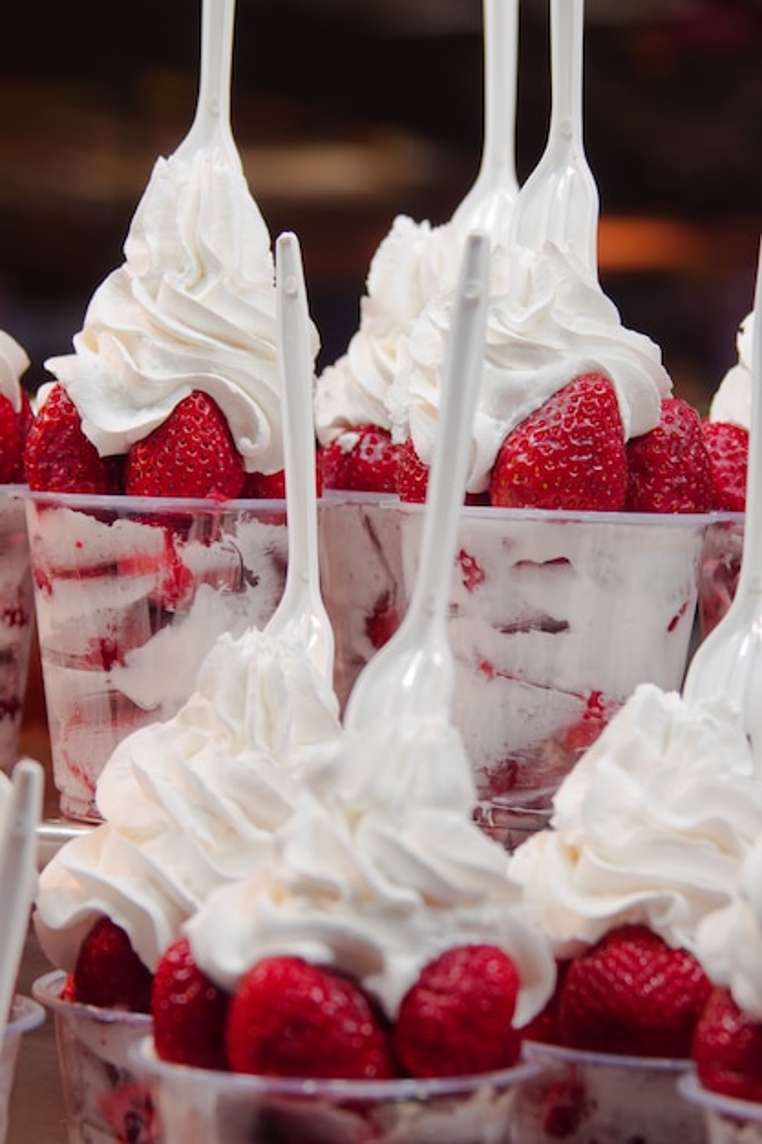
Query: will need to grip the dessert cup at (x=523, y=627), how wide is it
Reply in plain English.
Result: Maybe 99 mm.
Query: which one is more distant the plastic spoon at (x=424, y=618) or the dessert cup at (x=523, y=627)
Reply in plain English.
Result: It would be the dessert cup.
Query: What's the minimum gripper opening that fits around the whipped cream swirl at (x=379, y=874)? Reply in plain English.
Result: Looks like 70 mm.
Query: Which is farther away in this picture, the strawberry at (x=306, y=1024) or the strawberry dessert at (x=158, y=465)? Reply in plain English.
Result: I think the strawberry dessert.
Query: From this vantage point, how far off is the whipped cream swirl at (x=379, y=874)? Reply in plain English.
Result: 584 mm, roughly.
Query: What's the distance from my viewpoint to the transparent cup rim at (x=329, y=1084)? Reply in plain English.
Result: Looks like 558 mm.
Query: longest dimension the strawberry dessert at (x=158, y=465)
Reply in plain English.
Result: It's 193 mm long.
